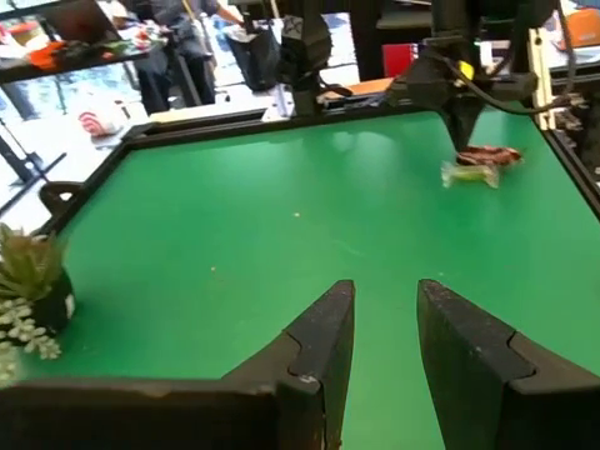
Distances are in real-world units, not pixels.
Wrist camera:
How far do you reckon point (130, 226) is from point (136, 308)? Tell me briefly. -> I get 17.0cm.
How far does the camera sit from point (130, 226)? Tell me briefly. -> Close to 59.9cm.
what is distance of point (28, 374) to the camera
Tell me briefly. -> 42.8cm.
Which has the larger distance to the camera, point (414, 289) or point (58, 124)? Tell me briefly. -> Probably point (58, 124).
depth from camera for point (136, 308)
Tell me briefly. -> Around 46.8cm.
